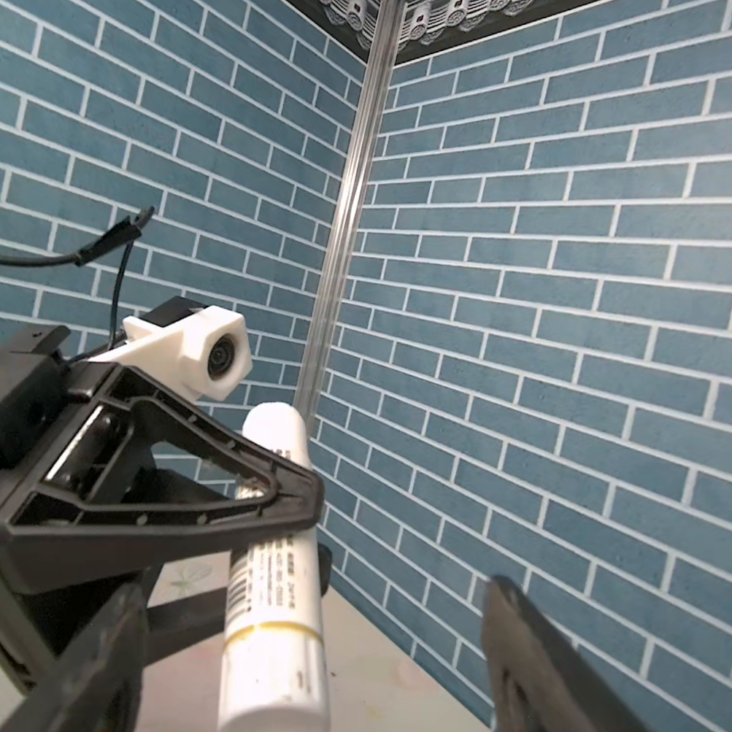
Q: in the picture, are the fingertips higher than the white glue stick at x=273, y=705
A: yes
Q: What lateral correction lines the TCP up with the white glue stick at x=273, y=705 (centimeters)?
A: left 0.6 cm
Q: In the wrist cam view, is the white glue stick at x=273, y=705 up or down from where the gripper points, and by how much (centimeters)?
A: down 2.8 cm
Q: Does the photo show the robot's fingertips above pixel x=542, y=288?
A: no
